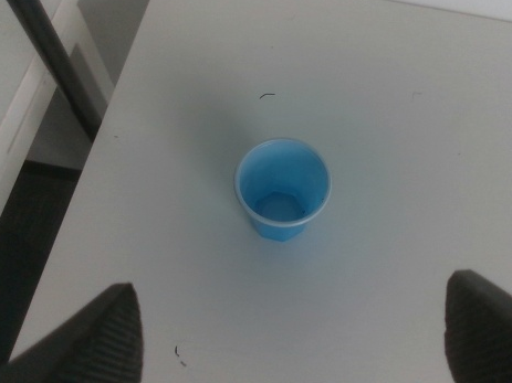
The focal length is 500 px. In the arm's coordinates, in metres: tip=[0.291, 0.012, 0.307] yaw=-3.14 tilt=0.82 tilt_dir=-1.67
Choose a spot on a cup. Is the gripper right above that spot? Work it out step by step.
Cup: pixel (282, 190)
Where the gripper would land: below the picture
Gap right in the picture ≈ 0.025 m
Gap up in the picture ≈ 0.164 m
Picture right, in the arm's axes = (cos(yaw), sin(yaw)) = (cos(-3.14), sin(-3.14)) = (-1.000, -0.002)
Picture up, in the arm's axes = (-sin(yaw), cos(yaw)) = (0.002, -1.000)
Move = gap right * picture right + gap up * picture up = 0.025 * (-1.000, -0.002) + 0.164 * (0.002, -1.000) = (-0.025, -0.164) m
Target = tip + move = (0.291, 0.012) + (-0.025, -0.164) = (0.266, -0.152) m
Length of the move = sqrt((-0.025)^2 + (-0.164)^2) = 0.166 m
Lined up (within 0.02 m)? 0.166 >= 0.02, so no
